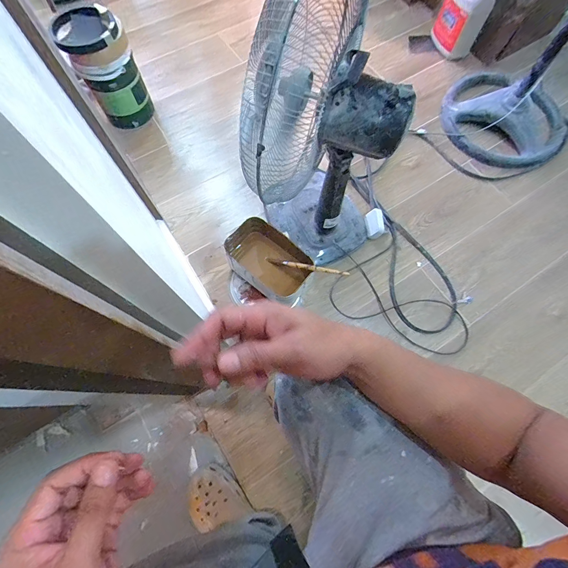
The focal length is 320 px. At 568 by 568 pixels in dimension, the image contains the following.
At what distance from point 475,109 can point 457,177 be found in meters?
0.289

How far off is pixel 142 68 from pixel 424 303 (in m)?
1.356

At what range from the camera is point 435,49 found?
55.46 inches

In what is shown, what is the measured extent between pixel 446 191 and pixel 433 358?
66.1cm

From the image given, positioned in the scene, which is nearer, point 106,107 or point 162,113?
point 106,107

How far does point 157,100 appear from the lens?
1.205 metres

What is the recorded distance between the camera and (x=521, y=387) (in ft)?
2.941

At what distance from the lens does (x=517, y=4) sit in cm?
124.0

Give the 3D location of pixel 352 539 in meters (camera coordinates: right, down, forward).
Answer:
(0.070, 0.262, 0.324)

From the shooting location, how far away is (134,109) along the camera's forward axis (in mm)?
1065

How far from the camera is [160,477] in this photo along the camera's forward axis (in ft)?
2.524

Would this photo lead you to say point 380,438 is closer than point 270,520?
Yes

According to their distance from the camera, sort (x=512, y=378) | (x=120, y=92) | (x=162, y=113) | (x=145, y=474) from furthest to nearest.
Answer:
(x=162, y=113) > (x=120, y=92) > (x=512, y=378) > (x=145, y=474)

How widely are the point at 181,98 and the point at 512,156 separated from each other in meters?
1.226

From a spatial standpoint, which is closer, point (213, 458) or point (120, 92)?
point (213, 458)

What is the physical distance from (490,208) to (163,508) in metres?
1.363

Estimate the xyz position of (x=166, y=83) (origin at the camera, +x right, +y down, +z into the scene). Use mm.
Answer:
(-456, -778, 1224)

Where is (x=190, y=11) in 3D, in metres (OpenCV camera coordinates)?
(-0.430, -1.249, 1.449)

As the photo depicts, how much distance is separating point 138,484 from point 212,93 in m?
1.277

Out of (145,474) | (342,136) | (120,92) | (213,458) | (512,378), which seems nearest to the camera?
(145,474)

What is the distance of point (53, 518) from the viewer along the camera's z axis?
0.736 ft

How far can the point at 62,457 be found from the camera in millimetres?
787

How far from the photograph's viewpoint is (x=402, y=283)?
960mm
